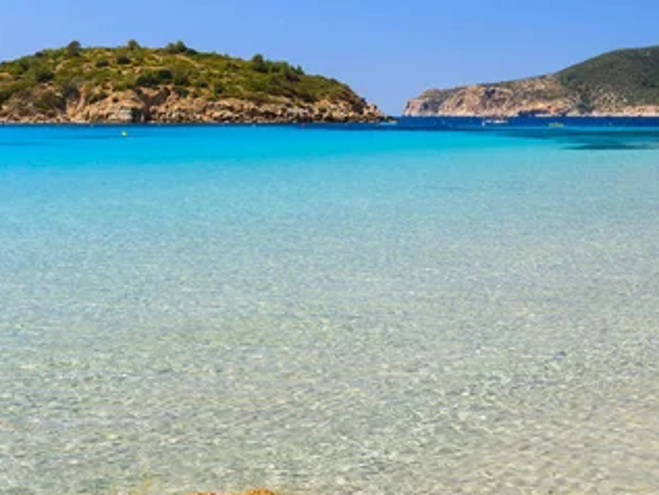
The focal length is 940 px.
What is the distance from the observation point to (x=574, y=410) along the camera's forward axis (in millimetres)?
8252

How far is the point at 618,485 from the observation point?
21.8ft

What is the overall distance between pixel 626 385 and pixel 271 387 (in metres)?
3.34

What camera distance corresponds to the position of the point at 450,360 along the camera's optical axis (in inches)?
382

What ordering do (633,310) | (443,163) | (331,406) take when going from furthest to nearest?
1. (443,163)
2. (633,310)
3. (331,406)

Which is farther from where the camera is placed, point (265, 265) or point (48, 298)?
point (265, 265)

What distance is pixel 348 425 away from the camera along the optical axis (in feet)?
25.5

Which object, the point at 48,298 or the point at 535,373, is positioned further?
the point at 48,298

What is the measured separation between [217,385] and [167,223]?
41.7 feet

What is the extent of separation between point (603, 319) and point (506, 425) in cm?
438

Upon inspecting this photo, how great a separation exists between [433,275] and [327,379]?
5996 millimetres

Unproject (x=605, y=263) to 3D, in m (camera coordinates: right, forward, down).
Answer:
(4.61, 16.14, 0.27)

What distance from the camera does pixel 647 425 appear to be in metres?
7.91

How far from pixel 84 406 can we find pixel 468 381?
11.8ft

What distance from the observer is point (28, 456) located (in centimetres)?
690

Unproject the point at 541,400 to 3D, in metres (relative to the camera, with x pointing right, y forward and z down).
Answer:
(1.89, 8.53, 1.37)

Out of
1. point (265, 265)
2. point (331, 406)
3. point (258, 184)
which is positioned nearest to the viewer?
point (331, 406)

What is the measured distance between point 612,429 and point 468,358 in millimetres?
2202

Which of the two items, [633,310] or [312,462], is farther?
[633,310]

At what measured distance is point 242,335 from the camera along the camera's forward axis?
34.4 feet

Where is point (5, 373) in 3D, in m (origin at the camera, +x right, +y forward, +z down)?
(-3.13, 8.83, 1.21)

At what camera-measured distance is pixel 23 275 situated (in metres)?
13.9

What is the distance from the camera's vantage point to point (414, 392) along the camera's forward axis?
8675 millimetres
